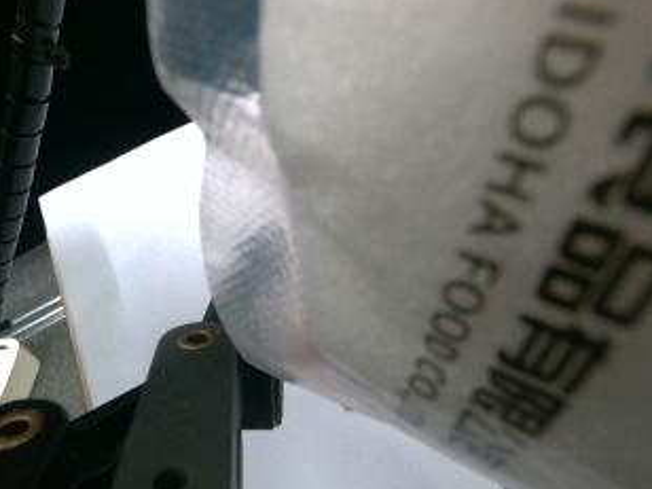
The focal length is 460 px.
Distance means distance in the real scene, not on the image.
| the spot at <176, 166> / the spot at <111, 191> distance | 0.052 m |
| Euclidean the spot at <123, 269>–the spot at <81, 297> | 0.030 m |
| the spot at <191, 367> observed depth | 0.080 m |
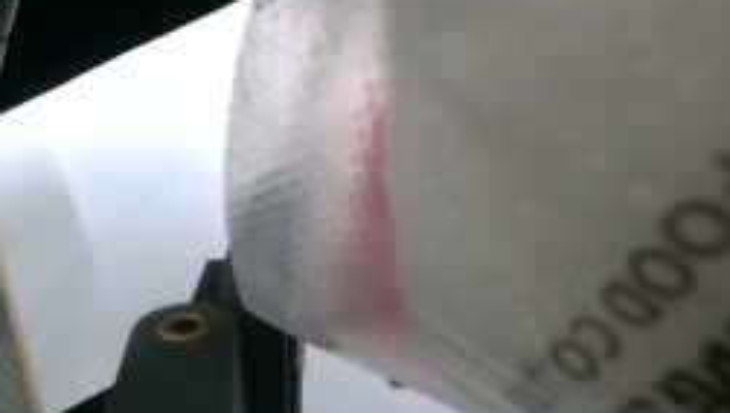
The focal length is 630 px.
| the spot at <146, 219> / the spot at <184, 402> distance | 0.241 m |
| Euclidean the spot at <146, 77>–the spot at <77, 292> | 0.140 m |
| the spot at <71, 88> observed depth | 0.361 m |
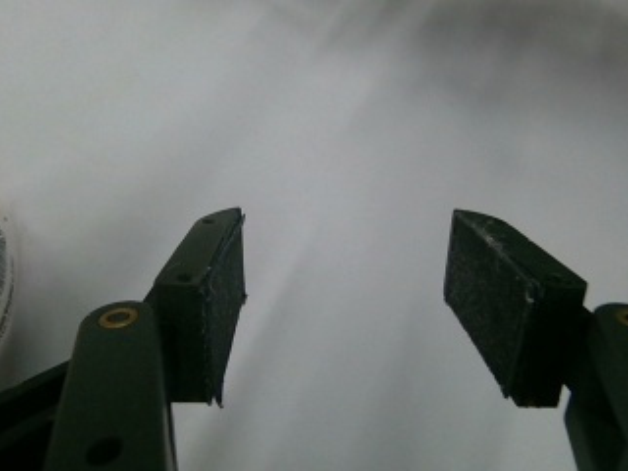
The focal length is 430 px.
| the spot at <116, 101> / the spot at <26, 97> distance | 0.038 m |
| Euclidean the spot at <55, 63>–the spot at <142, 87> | 0.041 m |
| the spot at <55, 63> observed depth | 0.195 m |
